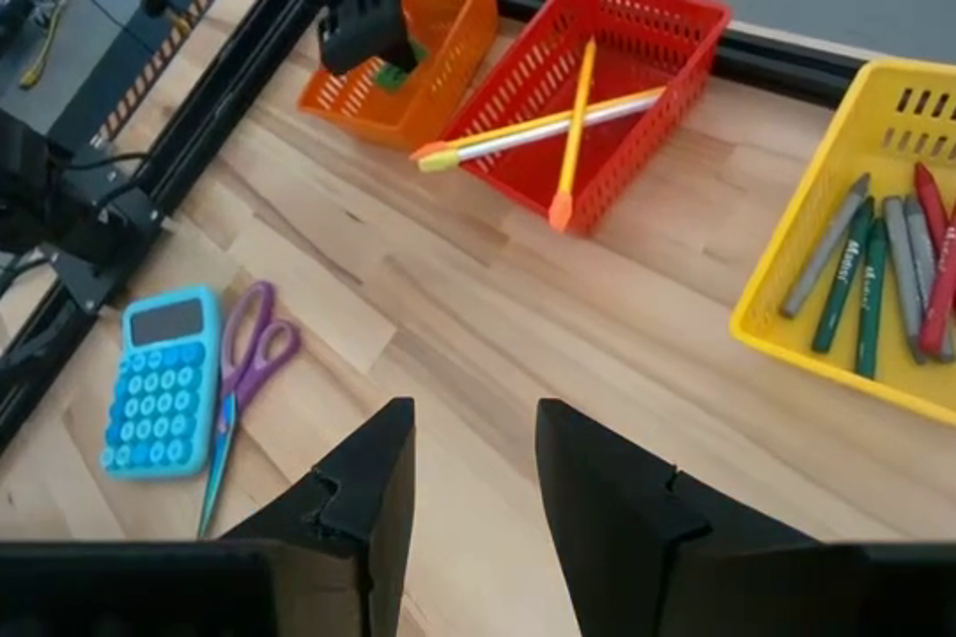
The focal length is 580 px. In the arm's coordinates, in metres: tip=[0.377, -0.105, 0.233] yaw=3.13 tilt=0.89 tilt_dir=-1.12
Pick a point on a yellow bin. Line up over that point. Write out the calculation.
Yellow bin: at (928, 124)
Spot straight below the gripper: (663, 514)
Offset right in the picture: about 0.153 m
Offset up in the picture: about 0.174 m
Picture right, in the arm's axes = (cos(yaw), sin(yaw)) = (cos(3.13), sin(3.13)) = (-1.000, 0.012)
Picture up, in the arm's axes = (-sin(yaw), cos(yaw)) = (-0.012, -1.000)
Move = offset right * picture right + offset up * picture up = 0.153 * (-1.000, 0.012) + 0.174 * (-0.012, -1.000) = (-0.155, -0.172) m
Goal = tip + move = (0.377, -0.105) + (-0.155, -0.172) = (0.222, -0.277) m
Distance to move = sqrt((-0.155)^2 + (-0.172)^2) = 0.232 m
Lined up already (within 0.02 m)? 0.232 >= 0.02, so no
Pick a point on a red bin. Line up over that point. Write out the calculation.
Red bin: at (609, 73)
Spot straight below the gripper: (663, 514)
Offset right in the picture: about 0.012 m (measured in the arm's xy plane; from this camera angle, the point appears left of the landing spot)
Offset up in the picture: about 0.287 m
Picture right, in the arm's axes = (cos(yaw), sin(yaw)) = (cos(3.13), sin(3.13)) = (-1.000, 0.012)
Picture up, in the arm's axes = (-sin(yaw), cos(yaw)) = (-0.012, -1.000)
Move = offset right * picture right + offset up * picture up = 0.012 * (-1.000, 0.012) + 0.287 * (-0.012, -1.000) = (-0.015, -0.287) m
Goal = tip + move = (0.377, -0.105) + (-0.015, -0.287) = (0.362, -0.392) m
Distance to move = sqrt((-0.015)^2 + (-0.287)^2) = 0.287 m
Lined up already (within 0.02 m)? 0.287 >= 0.02, so no
